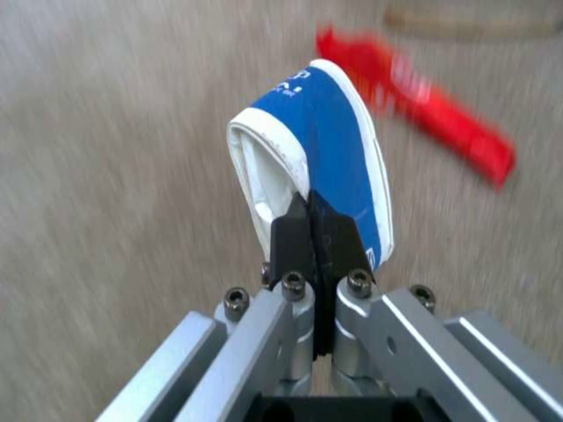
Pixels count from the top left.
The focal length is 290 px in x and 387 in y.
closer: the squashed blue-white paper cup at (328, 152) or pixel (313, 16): squashed blue-white paper cup at (328, 152)
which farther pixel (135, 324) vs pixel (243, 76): pixel (243, 76)
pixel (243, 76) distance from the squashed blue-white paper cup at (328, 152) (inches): 8.0
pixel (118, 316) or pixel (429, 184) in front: pixel (118, 316)
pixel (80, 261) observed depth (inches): 9.1
